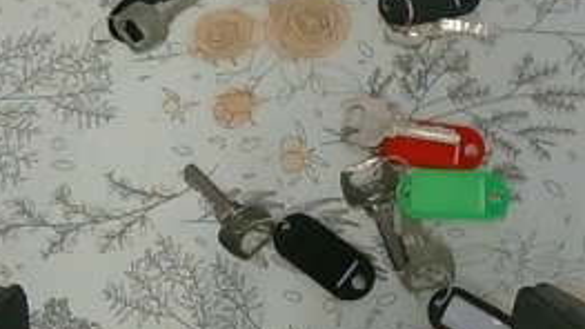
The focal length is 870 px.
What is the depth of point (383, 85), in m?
0.402
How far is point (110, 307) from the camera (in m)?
0.378
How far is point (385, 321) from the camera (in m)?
0.365
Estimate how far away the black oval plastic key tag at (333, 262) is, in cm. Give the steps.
Actual size ≈ 4.9 cm
Edges: (278, 221), (369, 289)
Apparent size = √((369 - 278)² + (289 - 221)²) = 114 px
Depth = focal length · actual size / apparent size = 870 · 4.9 / 114 = 37.4 cm
